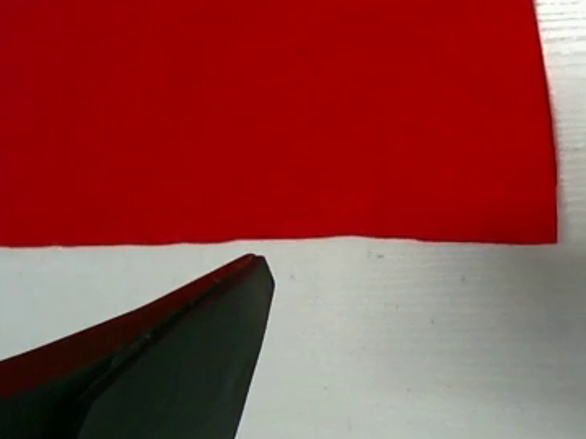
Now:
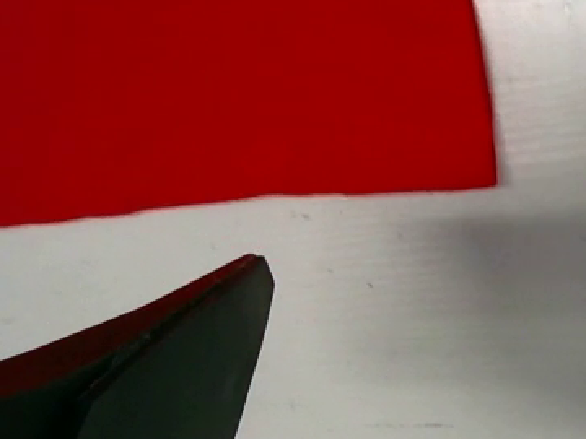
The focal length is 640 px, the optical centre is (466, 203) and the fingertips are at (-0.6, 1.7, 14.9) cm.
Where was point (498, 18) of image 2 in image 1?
[567, 96]
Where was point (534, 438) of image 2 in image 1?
out of view
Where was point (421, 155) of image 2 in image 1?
[490, 209]
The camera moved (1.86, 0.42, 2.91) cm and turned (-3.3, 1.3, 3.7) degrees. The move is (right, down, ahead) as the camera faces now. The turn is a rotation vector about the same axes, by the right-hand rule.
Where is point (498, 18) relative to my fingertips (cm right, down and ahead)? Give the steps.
Same point in image 1: (567, 96)
Lens distortion: small
With the camera's turn undone = (567, 96) rotated by (3.3, -1.3, -3.7) degrees = (545, 52)
Shift in x = 545 - 498 = 47 px
Pixels from centre = 545 - 466 = 79 px
Depth = (focal length · move right - pixels from centre · move ahead) / shift = (640 · 1.86 - 79 · 2.91) / 47 = (1190.4 - 229.89) / 47 = 960.51 / 47 = 20.4 cm
Right of the camera = (x - centre x) · depth / focal length = (498 - 466) · 20.4 / 640 = 1.0 cm
Down from the camera = (y - centre y) · depth / focal length = (18 - 203) · 20.4 / 640 = -5.9 cm
From the fingertips = (right, down, depth) - fingertips = (1.0, -5.9, 20.4) - (-0.6, 1.7, 14.9) = (1.6, -7.6, 5.5) cm
Between the fingers? no
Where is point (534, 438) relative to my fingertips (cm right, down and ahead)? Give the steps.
Same point in image 1: out of view, so can't triangulate
Depth ≈ 24.7 cm
Right of the camera = (x - centre x) · depth / focal length = (534 - 466) · 24.7 / 640 = 2.6 cm
Down from the camera = (y - centre y) · depth / focal length = (438 - 203) · 24.7 / 640 = 9.1 cm
From the fingertips = (right, down, depth) - fingertips = (2.6, 9.1, 24.7) - (-0.6, 1.7, 14.9) = (3.2, 7.4, 9.8) cm
Between the fingers? no
